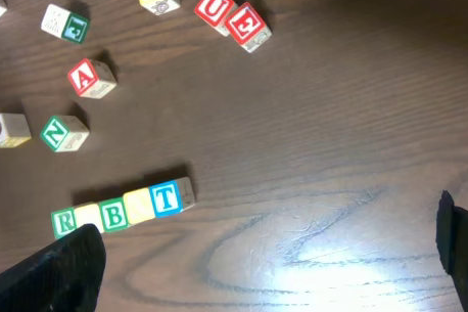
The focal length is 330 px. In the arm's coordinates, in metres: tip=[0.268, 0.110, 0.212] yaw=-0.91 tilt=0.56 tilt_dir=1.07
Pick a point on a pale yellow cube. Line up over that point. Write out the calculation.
Pale yellow cube: pixel (138, 204)
Spot straight below the gripper: (322, 184)
Gap right in the picture ≈ -0.172 m
Gap up in the picture ≈ -0.021 m
Picture right, in the arm's axes = (cos(yaw), sin(yaw)) = (cos(-0.91), sin(-0.91)) = (0.614, -0.790)
Picture up, in the arm's axes = (-sin(yaw), cos(yaw)) = (0.790, 0.614)
Move = gap right × picture right + gap up × picture up = -0.172 × (0.614, -0.790) + (-0.021) × (0.790, 0.614) = (-0.122, 0.123) m
New position = tip + move = (0.268, 0.110) + (-0.122, 0.123) = (0.146, 0.233) m
Distance to move = √((-0.122)² + 0.123²) = 0.173 m
Lined up before moving (within 0.02 m)? 0.173 ≥ 0.02, so no
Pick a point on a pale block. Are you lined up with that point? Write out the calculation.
Pale block: pixel (6, 128)
Spot straight below the gripper: (322, 184)
Gap right in the picture ≈ -0.342 m
Gap up in the picture ≈ 0.054 m
Picture right, in the arm's axes = (cos(yaw), sin(yaw)) = (cos(-0.91), sin(-0.91)) = (0.614, -0.790)
Picture up, in the arm's axes = (-sin(yaw), cos(yaw)) = (0.790, 0.614)
Move = gap right × picture right + gap up × picture up = -0.342 × (0.614, -0.790) + 0.054 × (0.790, 0.614) = (-0.167, 0.303) m
New position = tip + move = (0.268, 0.110) + (-0.167, 0.303) = (0.101, 0.413) m
Distance to move = √((-0.167)² + 0.303²) = 0.346 m
Lined up (within 0.02 m)? 0.346 ≥ 0.02, so no
